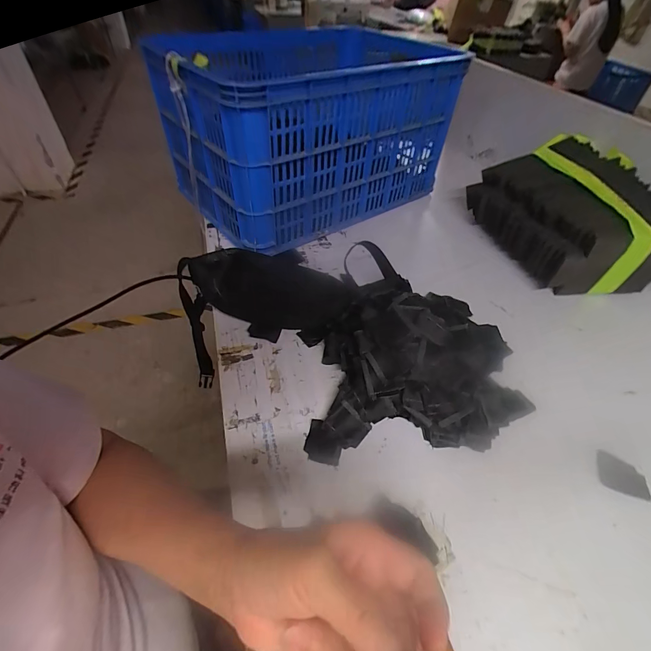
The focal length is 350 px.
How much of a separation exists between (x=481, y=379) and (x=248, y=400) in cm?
32.4

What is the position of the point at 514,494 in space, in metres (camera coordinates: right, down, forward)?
(0.228, 0.204, 0.419)

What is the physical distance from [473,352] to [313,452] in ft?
0.822

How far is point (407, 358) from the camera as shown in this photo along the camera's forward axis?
0.436 metres

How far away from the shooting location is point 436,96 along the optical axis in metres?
0.760

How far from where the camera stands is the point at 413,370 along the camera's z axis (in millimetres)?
436

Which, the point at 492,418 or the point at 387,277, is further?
the point at 387,277

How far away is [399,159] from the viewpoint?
820 mm

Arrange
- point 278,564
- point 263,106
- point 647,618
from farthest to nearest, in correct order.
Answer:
point 263,106 > point 647,618 > point 278,564

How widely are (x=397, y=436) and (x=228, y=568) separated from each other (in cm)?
31.8

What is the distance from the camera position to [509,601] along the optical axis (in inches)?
13.80

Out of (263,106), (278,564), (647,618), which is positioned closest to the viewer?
(278,564)

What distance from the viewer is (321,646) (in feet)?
0.547

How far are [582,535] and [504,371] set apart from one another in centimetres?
22.8

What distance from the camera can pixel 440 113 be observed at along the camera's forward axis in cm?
81.4

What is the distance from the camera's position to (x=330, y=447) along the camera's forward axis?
1.478ft

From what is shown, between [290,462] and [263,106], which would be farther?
[263,106]

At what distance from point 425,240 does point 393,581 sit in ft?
2.447

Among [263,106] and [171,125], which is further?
[171,125]

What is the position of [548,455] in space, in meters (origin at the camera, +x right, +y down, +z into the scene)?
(0.295, 0.172, 0.458)

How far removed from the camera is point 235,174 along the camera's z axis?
62.5cm

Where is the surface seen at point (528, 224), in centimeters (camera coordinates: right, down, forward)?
(41.1, -20.5, 69.9)

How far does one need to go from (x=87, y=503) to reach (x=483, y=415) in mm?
438
